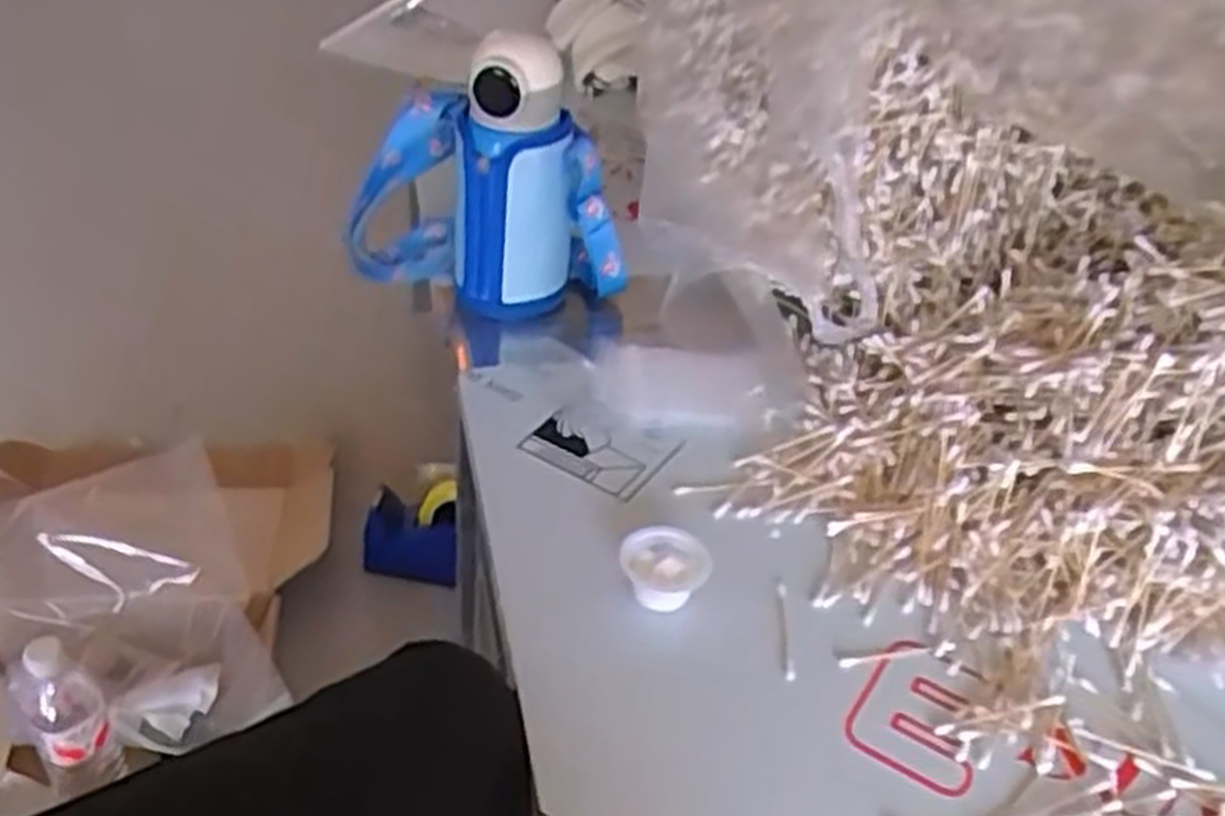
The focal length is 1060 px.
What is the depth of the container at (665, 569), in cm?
65.4
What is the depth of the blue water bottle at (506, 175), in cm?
84.9
